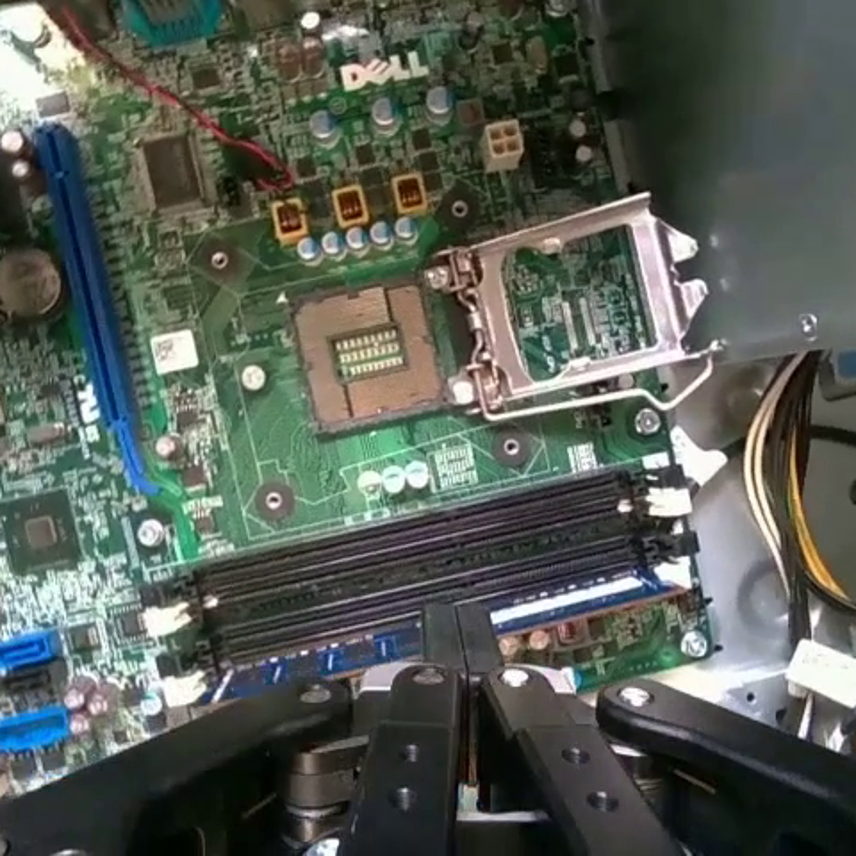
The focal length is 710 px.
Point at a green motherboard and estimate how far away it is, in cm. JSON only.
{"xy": [263, 409], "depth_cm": 21.6}
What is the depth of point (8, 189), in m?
0.21
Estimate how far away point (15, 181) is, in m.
0.21
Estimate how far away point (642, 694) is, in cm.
11.1
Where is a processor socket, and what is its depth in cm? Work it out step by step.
Pixel: (370, 355)
Endpoints: (354, 292), (383, 419)
Size in pixels = sqrt((383 - 354)^2 + (419 - 292)^2) = 130 px
Real size: about 4.0 cm
Depth = focal length * real size / size in pixels = 710 * 4.0 / 130 = 21.8 cm
